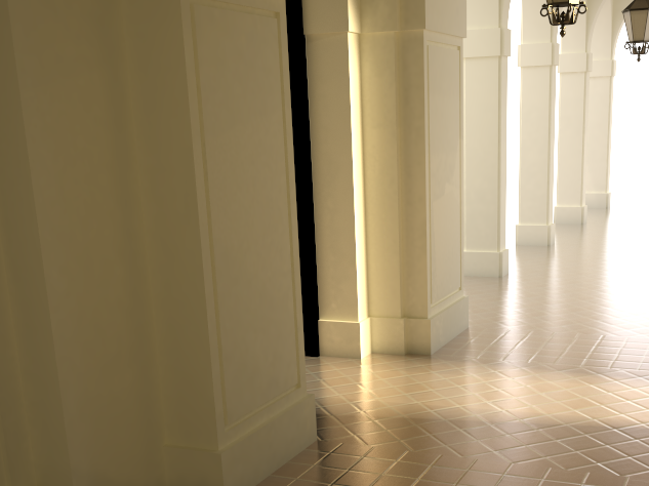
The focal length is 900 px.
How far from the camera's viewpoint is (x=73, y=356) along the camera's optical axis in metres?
5.70

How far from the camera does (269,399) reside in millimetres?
7028

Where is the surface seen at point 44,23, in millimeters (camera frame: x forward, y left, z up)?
(5553, 1607, 1245)

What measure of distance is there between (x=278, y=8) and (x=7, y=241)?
2.79 m

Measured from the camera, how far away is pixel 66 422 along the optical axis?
5.63 meters

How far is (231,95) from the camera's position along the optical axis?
6517mm

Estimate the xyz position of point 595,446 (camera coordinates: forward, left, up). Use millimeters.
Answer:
(7200, -2251, -1675)

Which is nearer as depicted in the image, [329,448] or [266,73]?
[266,73]

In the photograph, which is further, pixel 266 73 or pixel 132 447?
pixel 266 73

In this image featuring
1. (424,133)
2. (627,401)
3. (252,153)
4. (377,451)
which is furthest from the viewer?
(424,133)

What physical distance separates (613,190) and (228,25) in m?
26.9

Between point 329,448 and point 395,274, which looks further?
point 395,274

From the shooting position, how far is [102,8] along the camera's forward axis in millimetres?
6005

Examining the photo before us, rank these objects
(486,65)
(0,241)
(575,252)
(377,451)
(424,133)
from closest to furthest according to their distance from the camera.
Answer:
(0,241) < (377,451) < (424,133) < (486,65) < (575,252)

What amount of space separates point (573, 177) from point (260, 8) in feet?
54.2

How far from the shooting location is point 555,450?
7.15 metres

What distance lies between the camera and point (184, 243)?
6240 millimetres

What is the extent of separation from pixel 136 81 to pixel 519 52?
13.6m

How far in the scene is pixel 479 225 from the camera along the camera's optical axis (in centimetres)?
1533

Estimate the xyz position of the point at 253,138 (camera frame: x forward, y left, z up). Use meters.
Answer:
(6.80, 0.51, 0.74)

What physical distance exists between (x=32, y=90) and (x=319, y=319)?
18.4 ft

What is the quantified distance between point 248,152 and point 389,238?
3.88 m

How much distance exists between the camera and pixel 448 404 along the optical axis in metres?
8.50
